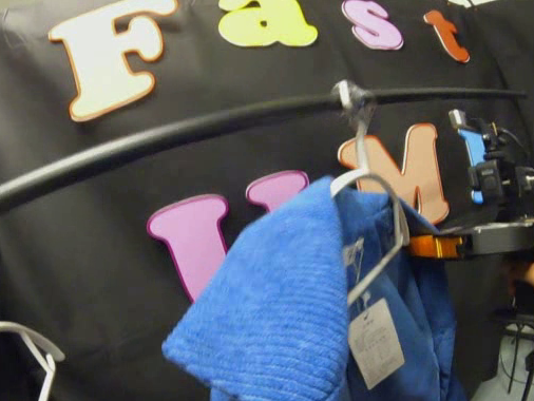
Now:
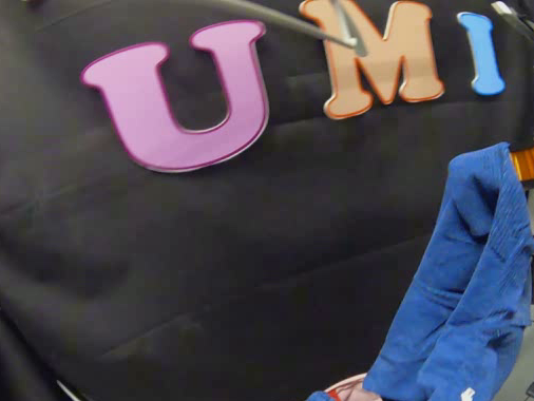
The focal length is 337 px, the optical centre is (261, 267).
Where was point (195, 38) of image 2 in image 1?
[250, 192]
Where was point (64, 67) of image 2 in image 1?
[129, 216]
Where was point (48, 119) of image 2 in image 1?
[118, 268]
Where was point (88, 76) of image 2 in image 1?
[153, 228]
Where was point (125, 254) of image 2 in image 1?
[199, 390]
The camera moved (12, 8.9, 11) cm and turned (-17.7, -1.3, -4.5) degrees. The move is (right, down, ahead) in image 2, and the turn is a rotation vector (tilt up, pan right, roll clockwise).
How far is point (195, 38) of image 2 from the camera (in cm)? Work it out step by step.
In image 1: (250, 192)
Lens distortion: too large to triangulate
Depth: about 43.3 cm
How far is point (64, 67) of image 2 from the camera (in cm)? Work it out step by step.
In image 1: (129, 216)
Lens distortion: too large to triangulate
Depth: about 39.3 cm
